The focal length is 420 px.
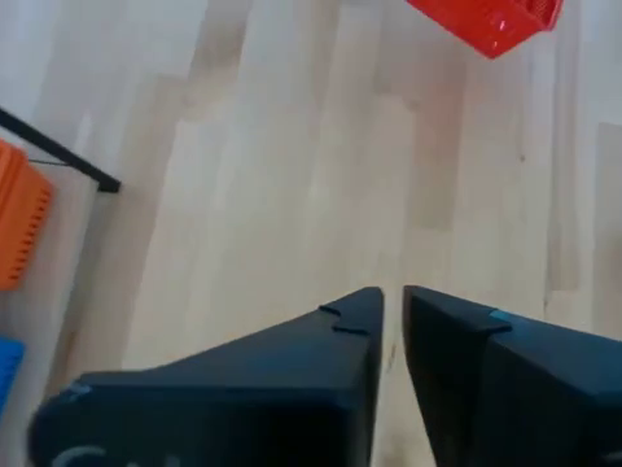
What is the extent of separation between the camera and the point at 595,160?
1.402 feet

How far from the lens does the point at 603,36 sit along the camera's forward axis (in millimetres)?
457

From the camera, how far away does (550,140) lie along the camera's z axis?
43.1 centimetres

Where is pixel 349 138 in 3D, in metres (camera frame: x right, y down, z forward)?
(0.040, -0.098, 0.432)

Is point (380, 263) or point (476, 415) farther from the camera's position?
point (380, 263)

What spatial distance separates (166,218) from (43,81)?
0.629ft

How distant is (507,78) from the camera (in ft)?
1.463

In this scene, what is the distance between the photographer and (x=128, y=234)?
1.360ft

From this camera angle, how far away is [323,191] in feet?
1.382

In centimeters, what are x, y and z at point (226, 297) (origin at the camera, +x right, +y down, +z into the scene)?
(-7.8, 6.0, 40.2)

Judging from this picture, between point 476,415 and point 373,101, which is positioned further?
point 373,101

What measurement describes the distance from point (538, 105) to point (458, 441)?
46.5cm

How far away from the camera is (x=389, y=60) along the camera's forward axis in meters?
0.450

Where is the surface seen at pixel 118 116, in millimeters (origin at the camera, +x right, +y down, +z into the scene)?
(-191, -117, 439)

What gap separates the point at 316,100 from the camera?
0.441 meters

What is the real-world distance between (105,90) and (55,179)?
12.0cm

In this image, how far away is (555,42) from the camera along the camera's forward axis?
0.456 meters

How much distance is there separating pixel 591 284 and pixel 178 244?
416 millimetres

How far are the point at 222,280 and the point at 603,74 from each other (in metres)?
0.476

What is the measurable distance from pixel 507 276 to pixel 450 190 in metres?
0.105

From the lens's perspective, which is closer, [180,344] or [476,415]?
[476,415]
